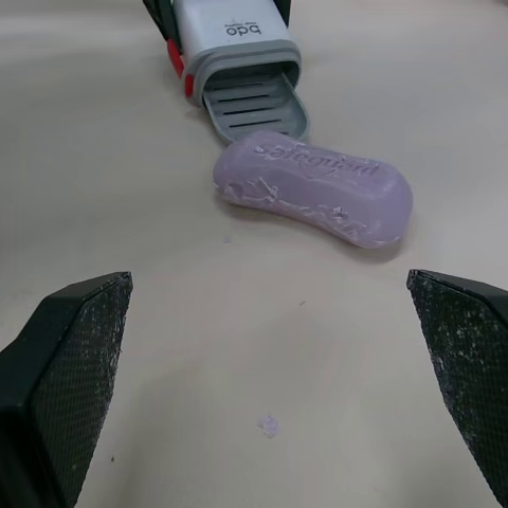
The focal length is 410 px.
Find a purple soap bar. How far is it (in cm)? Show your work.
Pixel: (356, 198)
Opposite edges: (222, 155), (408, 217)
Span in the image = √((408 - 222)² + (217 - 155)²) = 196 px
Physical span ≈ 8.2 cm
Distance = focal length · physical span / span in the image = 410 · 8.2 / 196 = 17.2 cm
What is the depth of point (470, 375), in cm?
7.8
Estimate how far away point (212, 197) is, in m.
0.203
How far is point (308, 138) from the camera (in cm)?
23.3
